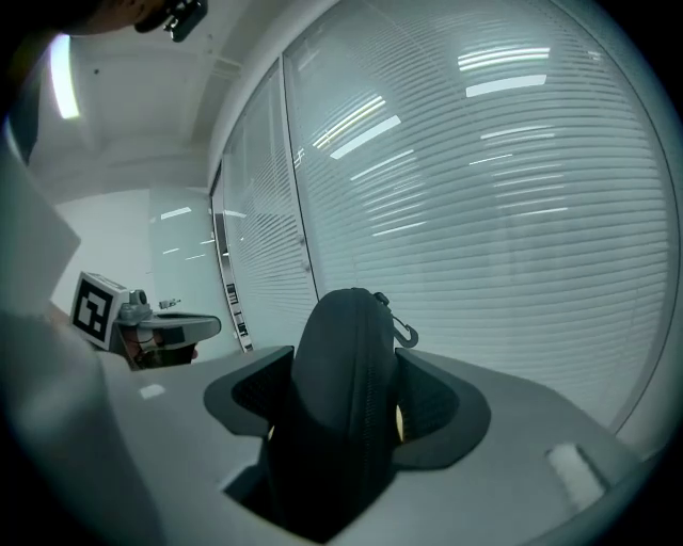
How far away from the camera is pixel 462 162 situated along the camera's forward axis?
0.22 meters

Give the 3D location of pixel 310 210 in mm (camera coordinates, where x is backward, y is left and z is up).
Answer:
(-492, 105, 191)

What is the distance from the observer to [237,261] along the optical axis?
1.07 meters

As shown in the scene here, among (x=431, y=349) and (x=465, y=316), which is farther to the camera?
(x=431, y=349)

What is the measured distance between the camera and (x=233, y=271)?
3.940 feet

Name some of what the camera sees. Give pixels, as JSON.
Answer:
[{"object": "black zip glasses case", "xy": [343, 405]}]

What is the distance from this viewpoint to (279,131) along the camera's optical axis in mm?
524

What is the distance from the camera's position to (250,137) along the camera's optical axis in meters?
0.70

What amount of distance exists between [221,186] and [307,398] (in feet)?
5.64

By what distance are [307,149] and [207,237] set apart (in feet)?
6.45

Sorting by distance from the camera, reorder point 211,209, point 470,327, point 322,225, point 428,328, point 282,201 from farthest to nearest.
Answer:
1. point 211,209
2. point 282,201
3. point 322,225
4. point 428,328
5. point 470,327

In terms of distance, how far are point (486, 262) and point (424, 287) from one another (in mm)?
131

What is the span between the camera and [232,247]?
1.11 meters

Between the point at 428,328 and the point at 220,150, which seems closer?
the point at 428,328

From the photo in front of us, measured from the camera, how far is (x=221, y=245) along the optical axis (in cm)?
175.2

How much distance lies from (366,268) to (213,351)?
236.2 cm

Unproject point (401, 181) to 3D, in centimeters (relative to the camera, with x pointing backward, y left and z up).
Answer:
(-30.3, -12.3, 18.6)

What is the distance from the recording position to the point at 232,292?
186.3 cm
